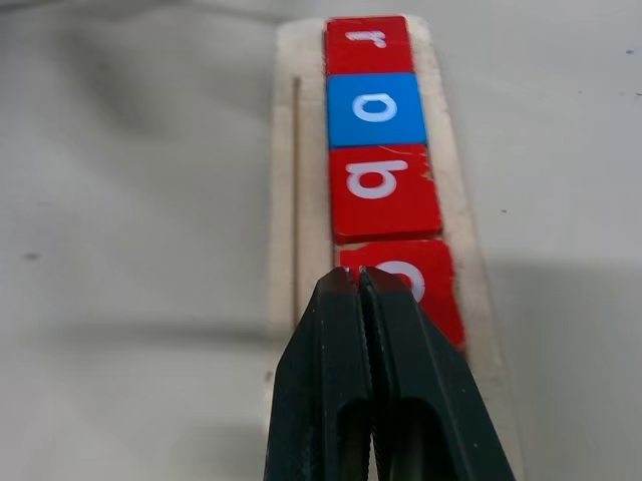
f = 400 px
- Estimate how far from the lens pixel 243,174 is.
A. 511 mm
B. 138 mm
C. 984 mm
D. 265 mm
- B.
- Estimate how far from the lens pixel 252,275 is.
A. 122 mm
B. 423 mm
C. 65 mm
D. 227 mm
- A.
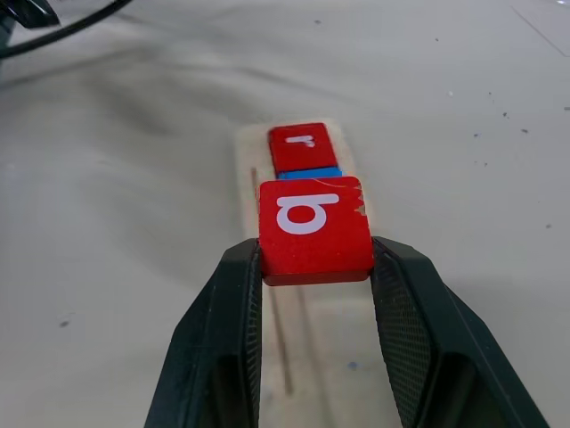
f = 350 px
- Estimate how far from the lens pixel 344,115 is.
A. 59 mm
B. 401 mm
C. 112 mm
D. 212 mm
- D.
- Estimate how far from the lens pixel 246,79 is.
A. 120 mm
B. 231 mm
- B.
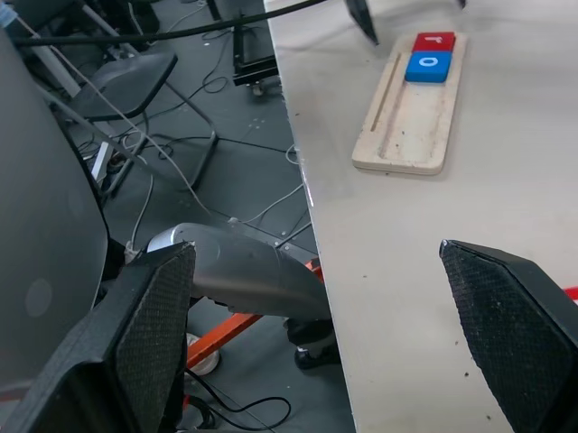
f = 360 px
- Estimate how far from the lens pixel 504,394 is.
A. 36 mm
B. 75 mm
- B.
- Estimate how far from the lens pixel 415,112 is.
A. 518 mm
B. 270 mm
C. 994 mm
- B.
